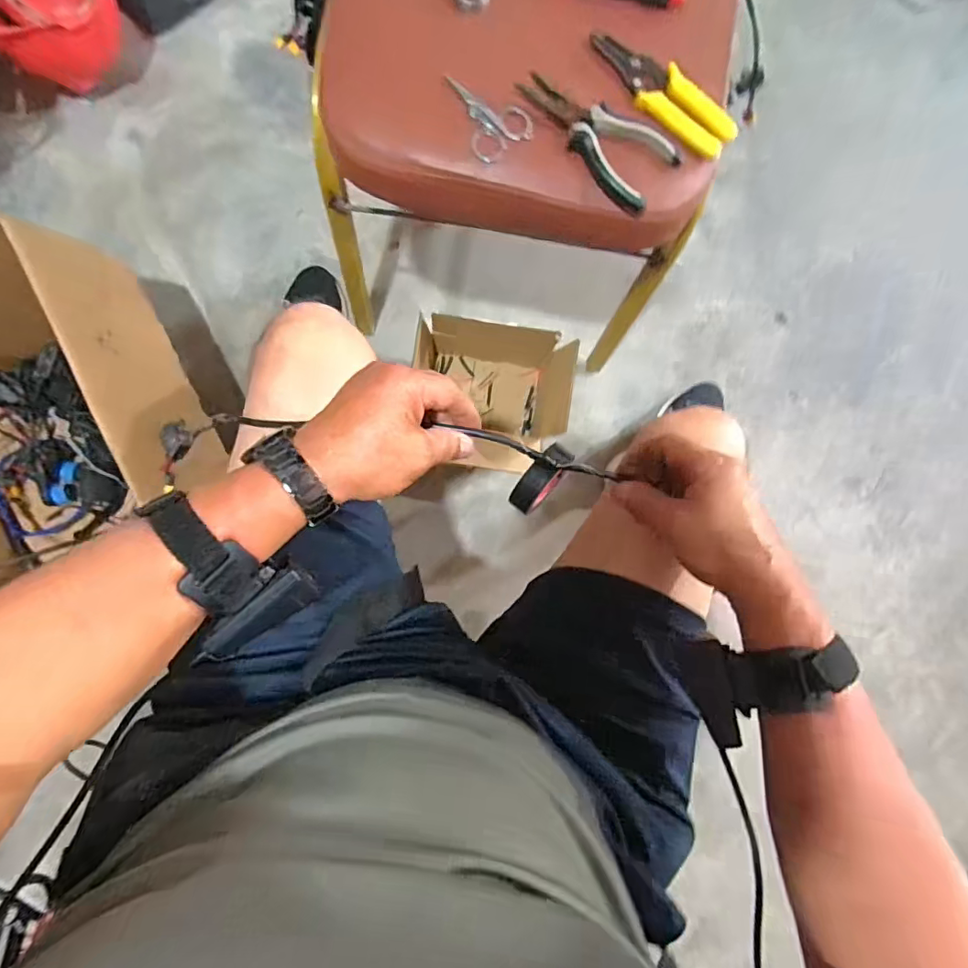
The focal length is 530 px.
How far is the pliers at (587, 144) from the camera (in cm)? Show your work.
Edges: (516, 84), (643, 212)
True size across the line of sight ≈ 16.1 cm
Apparent size = sqrt((643 - 516)^2 + (212 - 84)^2) = 180 px
Distance = focal length * true size / apparent size = 530 * 16.1 / 180 = 47.4 cm
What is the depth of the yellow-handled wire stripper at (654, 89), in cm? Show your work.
Edges: (591, 34), (721, 152)
True size across the line of sight ≈ 16.1 cm
Apparent size = sqrt((721 - 591)^2 + (152 - 34)^2) = 176 px
Distance = focal length * true size / apparent size = 530 * 16.1 / 176 = 48.5 cm
